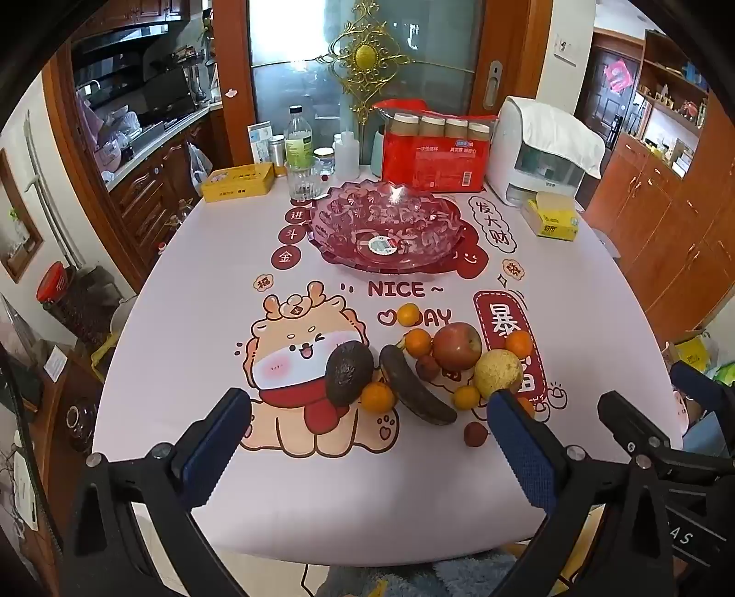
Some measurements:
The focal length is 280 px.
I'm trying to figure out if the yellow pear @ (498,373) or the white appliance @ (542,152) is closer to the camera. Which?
The yellow pear.
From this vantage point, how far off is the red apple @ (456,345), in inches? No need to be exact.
13 in.
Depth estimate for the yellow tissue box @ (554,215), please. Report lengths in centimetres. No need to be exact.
55 cm.
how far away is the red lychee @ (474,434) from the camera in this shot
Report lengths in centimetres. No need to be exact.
30 cm.
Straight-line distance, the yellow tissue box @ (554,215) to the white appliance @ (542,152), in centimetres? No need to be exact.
16 cm.
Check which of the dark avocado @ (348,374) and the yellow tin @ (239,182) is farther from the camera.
The yellow tin.
